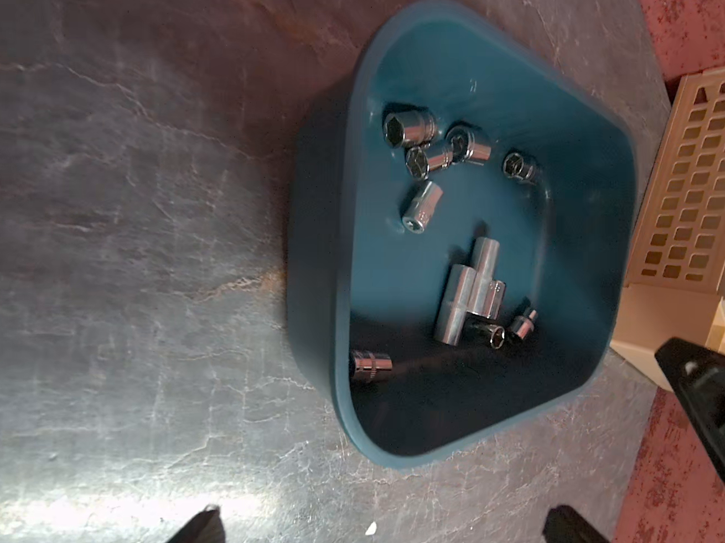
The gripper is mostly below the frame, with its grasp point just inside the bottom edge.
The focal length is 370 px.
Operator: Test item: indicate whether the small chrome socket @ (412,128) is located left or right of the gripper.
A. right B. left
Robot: A. right
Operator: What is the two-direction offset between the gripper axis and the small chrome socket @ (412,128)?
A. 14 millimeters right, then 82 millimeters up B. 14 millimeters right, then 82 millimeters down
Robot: A. 14 millimeters right, then 82 millimeters up
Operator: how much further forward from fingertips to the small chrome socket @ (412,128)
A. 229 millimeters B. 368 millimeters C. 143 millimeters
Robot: C. 143 millimeters
